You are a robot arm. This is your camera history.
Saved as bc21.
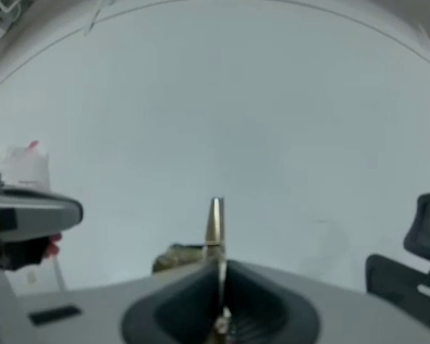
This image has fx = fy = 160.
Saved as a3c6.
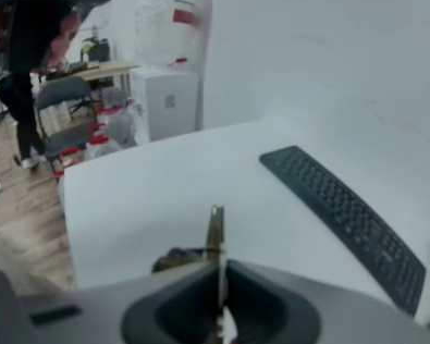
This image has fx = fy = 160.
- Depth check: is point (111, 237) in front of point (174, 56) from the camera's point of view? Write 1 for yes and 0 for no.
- 1
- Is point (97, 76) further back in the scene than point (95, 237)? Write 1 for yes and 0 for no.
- 1
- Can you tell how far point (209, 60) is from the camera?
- 719mm
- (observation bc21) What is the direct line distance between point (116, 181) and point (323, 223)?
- 842mm
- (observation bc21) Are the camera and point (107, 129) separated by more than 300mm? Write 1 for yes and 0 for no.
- 1
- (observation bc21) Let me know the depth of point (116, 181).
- 620mm
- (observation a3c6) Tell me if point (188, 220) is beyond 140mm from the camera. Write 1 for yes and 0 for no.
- 1
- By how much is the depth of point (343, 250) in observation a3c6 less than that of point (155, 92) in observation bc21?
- 420mm
